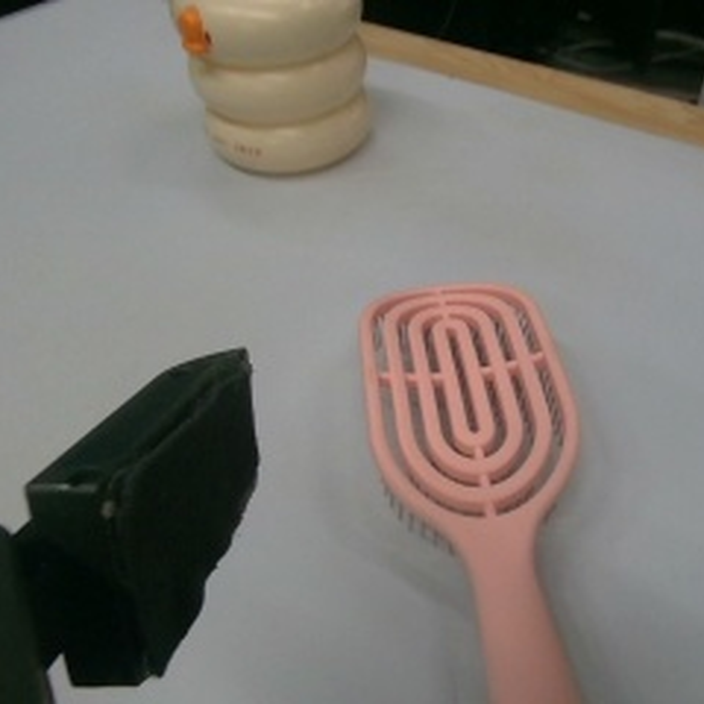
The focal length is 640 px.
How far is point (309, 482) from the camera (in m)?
0.243
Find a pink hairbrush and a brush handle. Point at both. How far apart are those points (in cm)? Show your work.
Pink hairbrush: at (470, 406), depth ≈ 23.2 cm
Brush handle: at (517, 596), depth ≈ 18.7 cm
Offset in the image plane ≈ 5.4 cm
Depth offset = 23.2 − 18.7 = 4.5 cm
Distance = √(offset in the image plane² + depth offset²) = √(5.4² + 4.5²) = 7.0 cm
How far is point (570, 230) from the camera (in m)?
0.350
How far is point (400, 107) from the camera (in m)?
0.447
